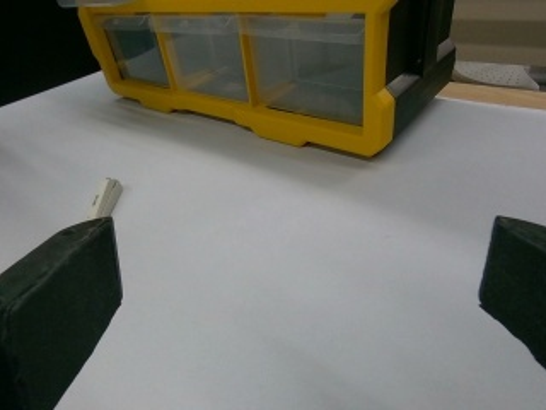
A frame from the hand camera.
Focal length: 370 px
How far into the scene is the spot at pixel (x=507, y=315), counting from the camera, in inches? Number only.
3.5
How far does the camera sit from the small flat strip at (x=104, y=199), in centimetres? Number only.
28.0
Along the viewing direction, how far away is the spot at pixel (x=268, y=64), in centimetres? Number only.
31.7
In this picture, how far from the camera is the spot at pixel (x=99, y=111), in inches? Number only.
18.6
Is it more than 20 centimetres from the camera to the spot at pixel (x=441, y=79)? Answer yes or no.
Yes
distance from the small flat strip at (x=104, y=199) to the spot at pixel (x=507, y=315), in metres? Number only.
0.268
